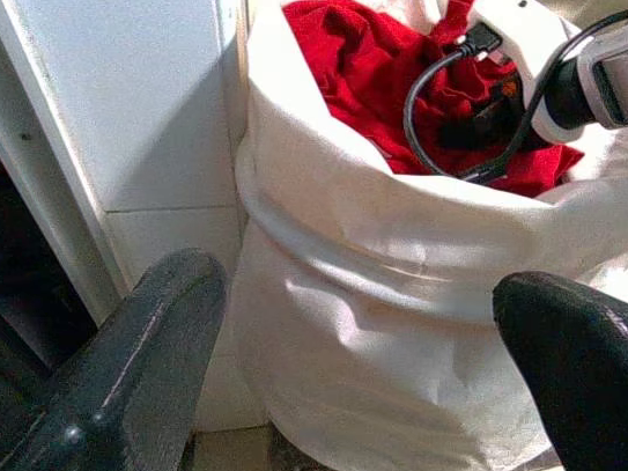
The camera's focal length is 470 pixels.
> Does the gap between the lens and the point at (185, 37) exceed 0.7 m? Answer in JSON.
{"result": false}
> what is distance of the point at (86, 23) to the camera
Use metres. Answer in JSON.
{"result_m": 0.31}
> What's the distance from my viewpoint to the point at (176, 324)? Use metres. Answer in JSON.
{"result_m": 0.08}
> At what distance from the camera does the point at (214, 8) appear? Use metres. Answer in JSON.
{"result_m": 0.31}
